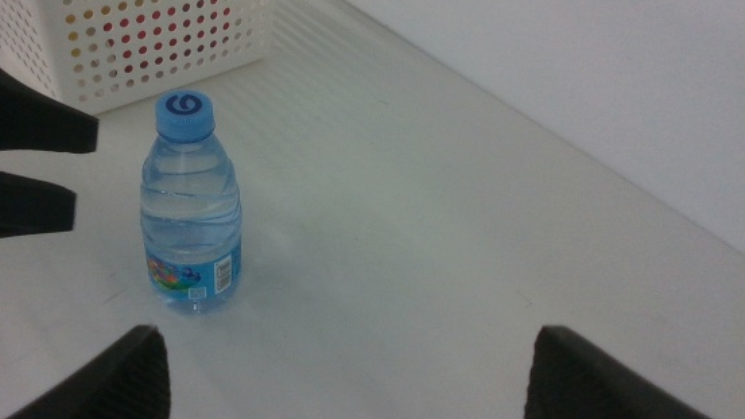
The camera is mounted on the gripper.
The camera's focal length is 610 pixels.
Operator: Which side of the fingers is the bottle on, and how far over?
Robot: Left 8.4 cm.
Operator: How far forward is the bottle, measured from the fingertips along where the gripper points?
Robot: 23.9 cm.
